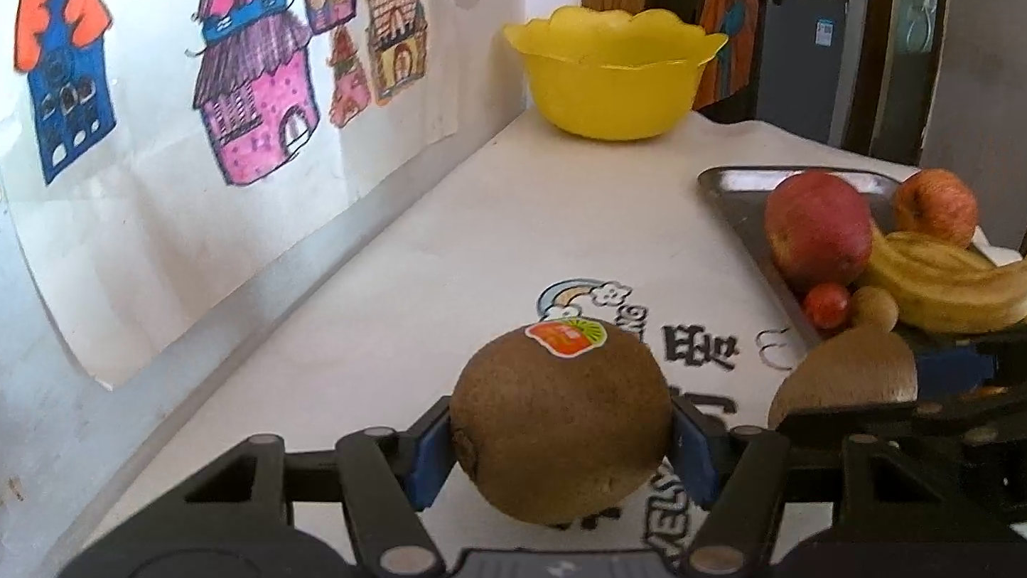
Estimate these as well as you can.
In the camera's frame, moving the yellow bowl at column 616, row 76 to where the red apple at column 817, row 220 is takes 0.089 metres right, 0.145 metres down and 0.175 metres back.
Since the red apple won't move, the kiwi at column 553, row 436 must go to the right in the image to meet it.
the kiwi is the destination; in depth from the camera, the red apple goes closer
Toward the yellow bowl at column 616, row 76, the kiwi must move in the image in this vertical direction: up.
